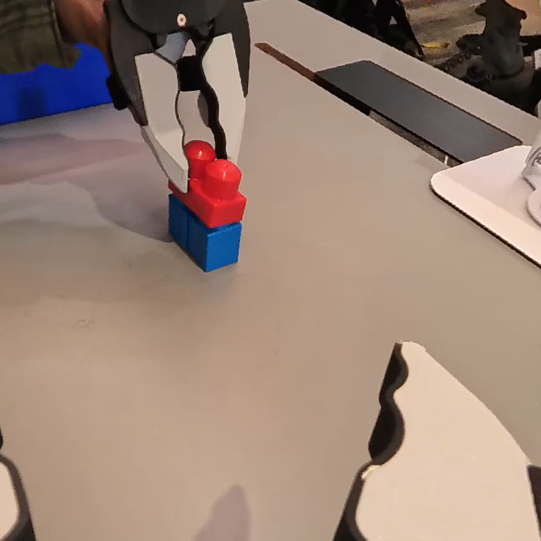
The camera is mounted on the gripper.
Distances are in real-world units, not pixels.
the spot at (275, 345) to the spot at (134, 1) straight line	0.24 m
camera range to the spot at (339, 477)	0.27 m
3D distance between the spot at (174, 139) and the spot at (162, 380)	0.17 m
